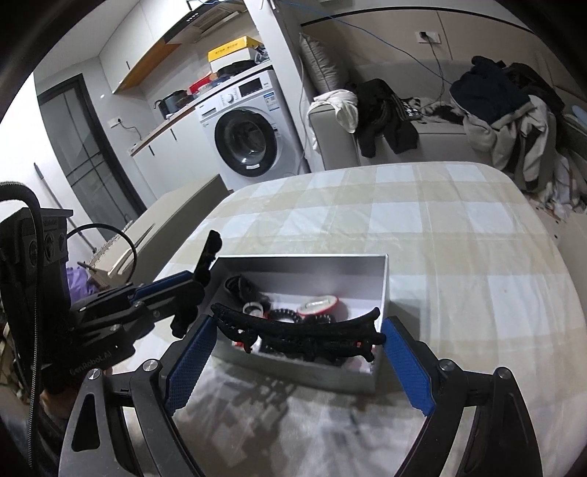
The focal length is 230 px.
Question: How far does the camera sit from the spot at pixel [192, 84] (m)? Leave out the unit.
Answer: 1.52

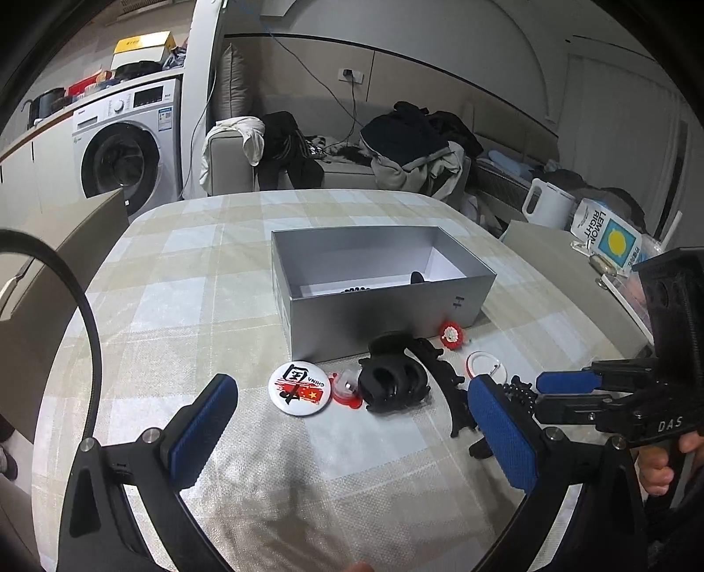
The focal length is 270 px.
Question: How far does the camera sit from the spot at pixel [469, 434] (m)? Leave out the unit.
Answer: 0.16

